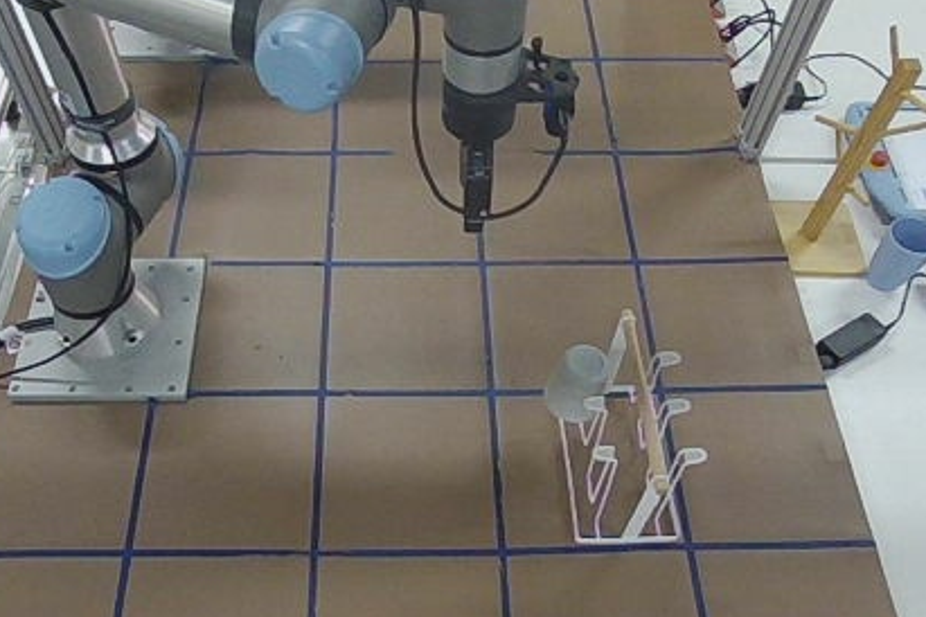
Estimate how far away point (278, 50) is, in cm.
63.9
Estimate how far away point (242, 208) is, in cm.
134.9
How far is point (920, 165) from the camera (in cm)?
144.6
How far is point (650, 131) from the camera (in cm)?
144.1
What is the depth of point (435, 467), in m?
1.122
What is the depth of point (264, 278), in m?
1.285
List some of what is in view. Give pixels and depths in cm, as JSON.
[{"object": "black power adapter", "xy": [866, 329], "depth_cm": 129.6}, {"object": "white wire cup rack", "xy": [622, 469], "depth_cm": 111.3}, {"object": "wooden mug tree stand", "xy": [825, 235], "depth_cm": 140.0}, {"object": "aluminium frame post", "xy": [814, 10], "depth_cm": 117.3}]
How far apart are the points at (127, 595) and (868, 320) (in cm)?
116.9
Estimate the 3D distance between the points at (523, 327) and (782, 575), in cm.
48.4
